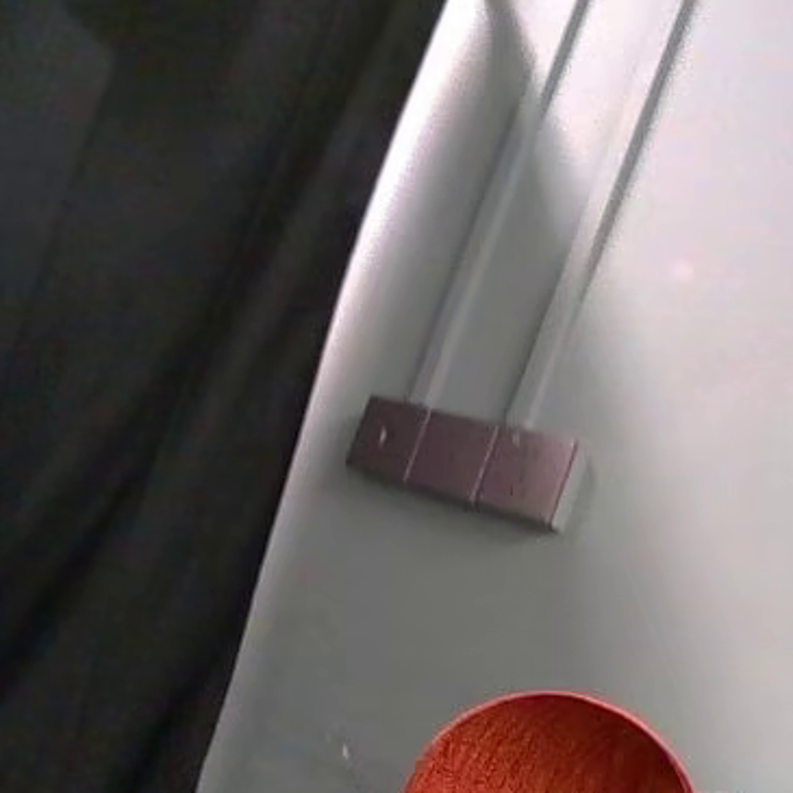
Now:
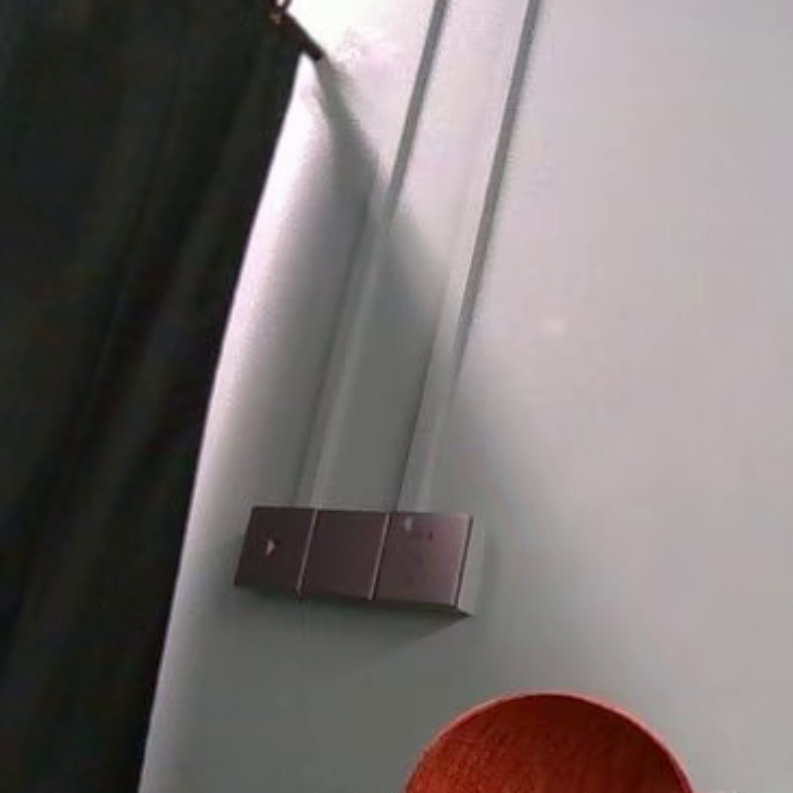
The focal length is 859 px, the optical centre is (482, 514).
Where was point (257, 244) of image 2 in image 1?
[403, 134]
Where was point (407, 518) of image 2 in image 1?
[515, 433]
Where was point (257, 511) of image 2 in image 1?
[374, 400]
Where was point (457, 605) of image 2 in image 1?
[551, 522]
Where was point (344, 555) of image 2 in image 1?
[453, 457]
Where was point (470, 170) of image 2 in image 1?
[626, 90]
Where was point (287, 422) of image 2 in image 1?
[412, 318]
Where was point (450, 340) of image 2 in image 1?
[580, 265]
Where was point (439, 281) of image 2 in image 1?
[578, 202]
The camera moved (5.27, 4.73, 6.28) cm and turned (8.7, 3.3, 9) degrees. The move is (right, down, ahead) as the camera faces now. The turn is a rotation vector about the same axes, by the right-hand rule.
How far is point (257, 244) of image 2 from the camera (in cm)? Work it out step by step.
Match in image 1: (403, 134)
Lens distortion: small
Corrected for the turn = (403, 134) rotated by (-8.7, -3.3, -9) degrees = (312, 298)
Shift in x = 312 − 257 = 55 px
Pixels from centre = 312 − 482 = -170 px
Depth = (focal length × move right − pixels from centre × move ahead) / shift = (859 × 5.27 − (-170) × 6.28) / 55 = (4526.93 − (-1067.6)) / 55 = 5594.53 / 55 = 101.7 cm
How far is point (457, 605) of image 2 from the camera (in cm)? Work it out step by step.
Match in image 1: (551, 522)
Lens distortion: small
Corrected for the turn = (551, 522) rotated by (-8.7, -3.3, -9) degrees = (513, 646)
Shift in x = 513 − 457 = 56 px
Pixels from centre = 513 − 482 = 31 px
Depth = (focal length × move right − pixels from centre × move ahead) / shift = (859 × 5.27 − 31 × 6.28) / 56 = (4526.93 − 194.68) / 56 = 4332.25 / 56 = 77.4 cm
